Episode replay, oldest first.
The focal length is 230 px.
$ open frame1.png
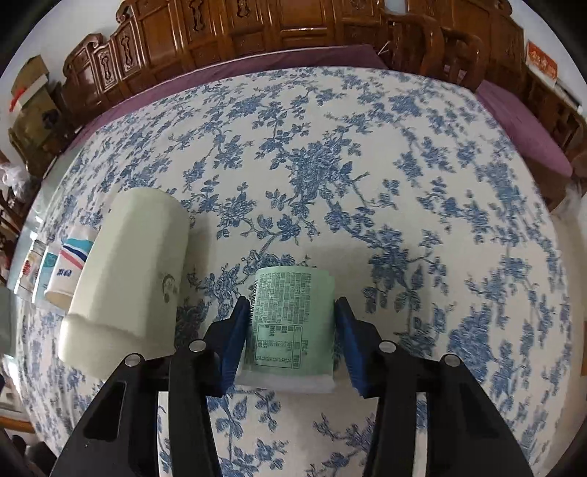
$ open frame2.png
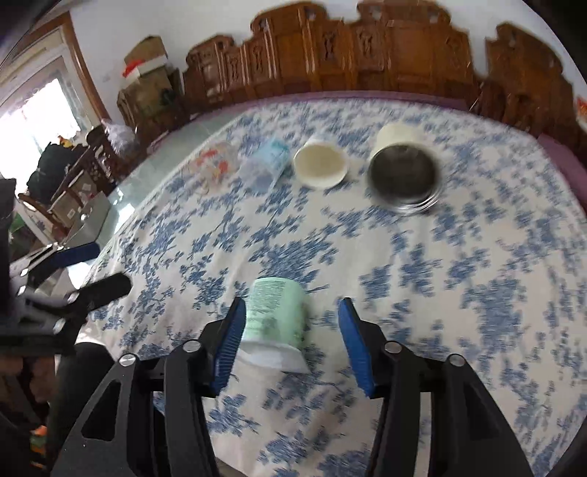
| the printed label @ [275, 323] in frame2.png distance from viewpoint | 14.9 cm. |
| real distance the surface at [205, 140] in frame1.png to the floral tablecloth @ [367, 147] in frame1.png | 19.8 cm. |
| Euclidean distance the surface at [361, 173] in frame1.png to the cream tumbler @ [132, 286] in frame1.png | 20.1 cm. |
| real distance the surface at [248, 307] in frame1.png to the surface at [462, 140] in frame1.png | 31.0 cm. |
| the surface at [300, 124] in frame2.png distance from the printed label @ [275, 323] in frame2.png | 48.8 cm. |
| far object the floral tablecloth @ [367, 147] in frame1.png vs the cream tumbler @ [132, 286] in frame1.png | The floral tablecloth. |
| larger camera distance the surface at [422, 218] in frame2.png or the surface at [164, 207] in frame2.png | The surface at [164, 207] in frame2.png. |
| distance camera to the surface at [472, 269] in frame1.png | 14.3 cm. |
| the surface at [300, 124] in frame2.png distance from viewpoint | 49.0 cm. |
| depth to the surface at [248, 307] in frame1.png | 11.2 cm. |
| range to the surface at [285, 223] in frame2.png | 28.2 cm. |
